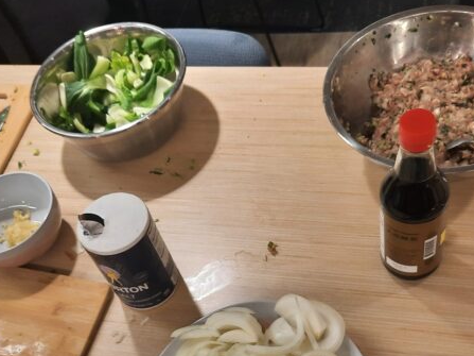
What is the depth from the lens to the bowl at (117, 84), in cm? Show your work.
Opposite edges: (30, 90), (182, 90)
True span parallel to the image plane: about 22.7 cm
Span in the image = 182 - 30 = 152 px
Focal length: about 610 px
Distance from the camera = focal length * true span / span in the image = 610 * 22.7 / 152 = 91.1 cm
